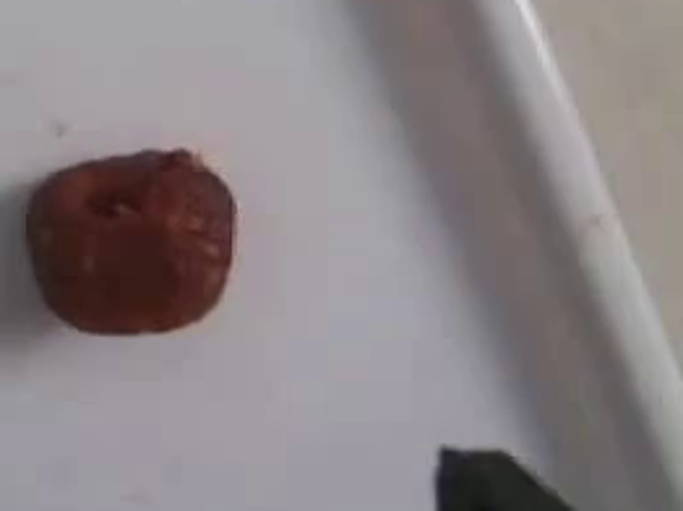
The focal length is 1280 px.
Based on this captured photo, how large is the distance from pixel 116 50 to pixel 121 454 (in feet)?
0.178

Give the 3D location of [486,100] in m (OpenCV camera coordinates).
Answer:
(0.019, -0.020, 0.172)

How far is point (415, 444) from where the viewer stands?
0.183 metres

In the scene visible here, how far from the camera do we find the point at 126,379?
6.69 inches

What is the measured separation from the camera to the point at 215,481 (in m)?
0.176

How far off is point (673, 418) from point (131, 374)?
0.243 feet

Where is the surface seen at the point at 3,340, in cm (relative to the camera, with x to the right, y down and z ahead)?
(-4.4, 1.1, 16.4)

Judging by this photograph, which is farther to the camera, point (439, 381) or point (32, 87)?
point (439, 381)

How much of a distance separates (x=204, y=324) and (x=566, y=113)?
0.055 meters

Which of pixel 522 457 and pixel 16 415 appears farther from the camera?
pixel 522 457

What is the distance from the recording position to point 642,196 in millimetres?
186

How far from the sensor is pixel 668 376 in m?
0.184

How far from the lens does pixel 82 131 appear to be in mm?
161

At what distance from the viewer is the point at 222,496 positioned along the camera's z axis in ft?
0.581

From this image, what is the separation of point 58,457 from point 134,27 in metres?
0.058

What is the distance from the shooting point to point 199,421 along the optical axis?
174mm

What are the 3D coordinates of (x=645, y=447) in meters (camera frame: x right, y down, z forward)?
(0.041, 0.026, 0.187)

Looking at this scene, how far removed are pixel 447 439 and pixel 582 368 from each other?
0.021 m

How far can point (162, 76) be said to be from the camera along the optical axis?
16.3 cm

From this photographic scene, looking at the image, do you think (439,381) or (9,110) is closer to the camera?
(9,110)

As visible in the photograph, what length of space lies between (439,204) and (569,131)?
19 millimetres
